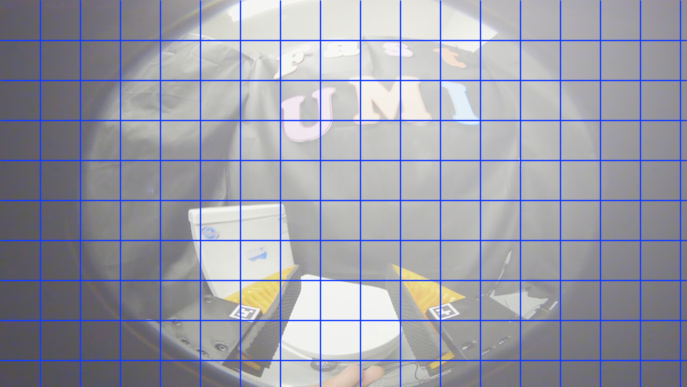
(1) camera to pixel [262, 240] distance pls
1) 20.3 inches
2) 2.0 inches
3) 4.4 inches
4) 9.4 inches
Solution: 1
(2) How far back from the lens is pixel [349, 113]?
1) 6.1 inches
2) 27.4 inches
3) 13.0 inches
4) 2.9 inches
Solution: 2
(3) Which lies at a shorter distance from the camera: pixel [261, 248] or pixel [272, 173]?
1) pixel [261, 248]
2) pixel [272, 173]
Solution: 1
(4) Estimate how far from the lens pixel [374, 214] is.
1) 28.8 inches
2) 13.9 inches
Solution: 1
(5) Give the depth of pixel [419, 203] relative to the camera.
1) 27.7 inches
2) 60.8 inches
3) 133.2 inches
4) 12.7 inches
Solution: 1
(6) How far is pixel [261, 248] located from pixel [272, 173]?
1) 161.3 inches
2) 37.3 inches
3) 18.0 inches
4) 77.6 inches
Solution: 3
